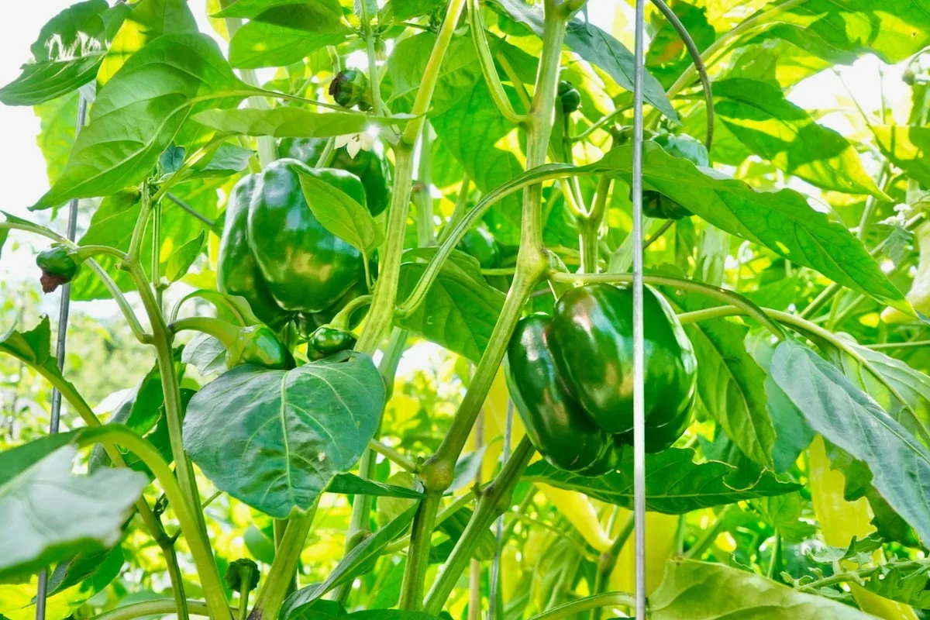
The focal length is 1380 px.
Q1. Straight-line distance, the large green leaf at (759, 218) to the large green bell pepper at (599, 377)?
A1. ~10.2 centimetres

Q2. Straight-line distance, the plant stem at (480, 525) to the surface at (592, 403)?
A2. ~7.6 centimetres

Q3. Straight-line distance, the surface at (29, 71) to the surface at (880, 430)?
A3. ~40.3 centimetres

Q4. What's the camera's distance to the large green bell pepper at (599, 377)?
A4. ~63.9 centimetres

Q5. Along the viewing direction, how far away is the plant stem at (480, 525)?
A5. ~63.9 centimetres

